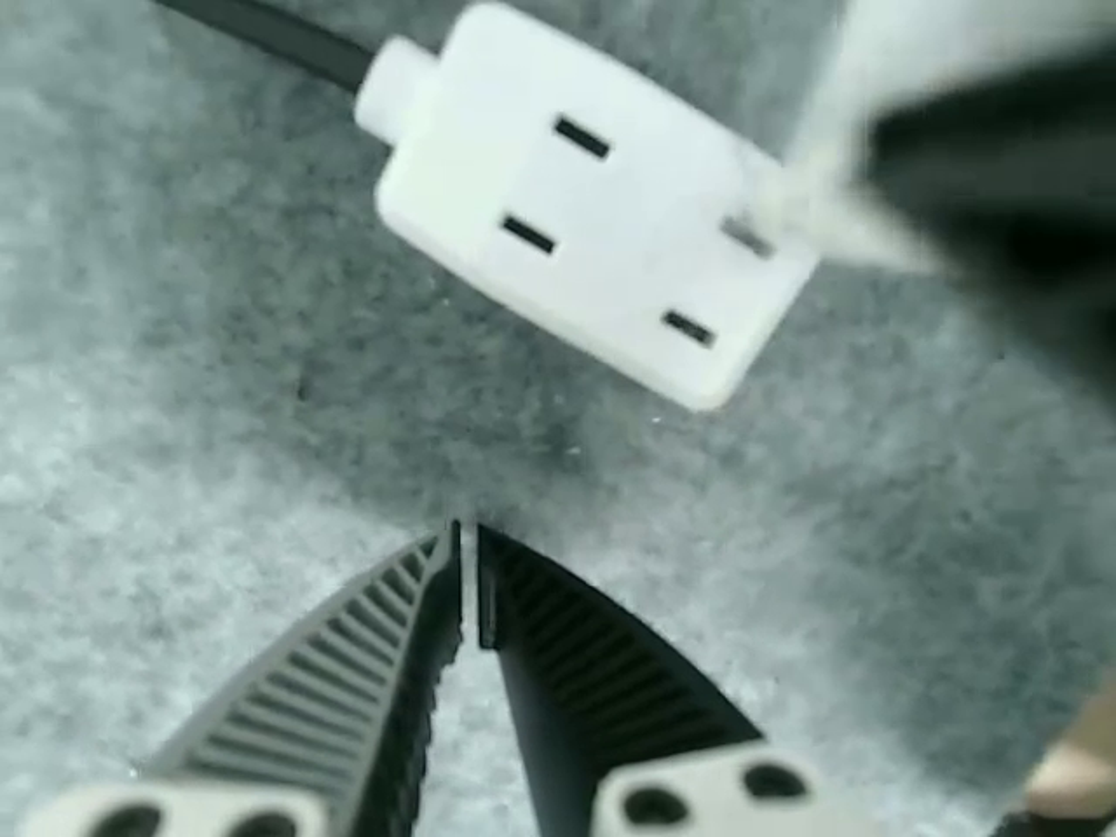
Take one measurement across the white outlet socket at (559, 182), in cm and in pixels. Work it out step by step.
Real size ≈ 5.3 cm
Opposite edges: (371, 66), (780, 319)
Apparent size = √((780 - 371)² + (319 - 66)²) = 481 px
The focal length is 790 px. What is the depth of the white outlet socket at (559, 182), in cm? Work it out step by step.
Distance from the camera = focal length · real size / apparent size = 790 · 5.3 / 481 = 8.7 cm
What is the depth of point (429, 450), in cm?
11.4
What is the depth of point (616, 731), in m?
0.080
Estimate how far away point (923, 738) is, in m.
0.128
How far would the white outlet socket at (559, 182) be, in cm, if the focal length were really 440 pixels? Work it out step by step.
Distance from the camera = focal length · real size / apparent size = 440 · 5.3 / 481 = 4.8 cm
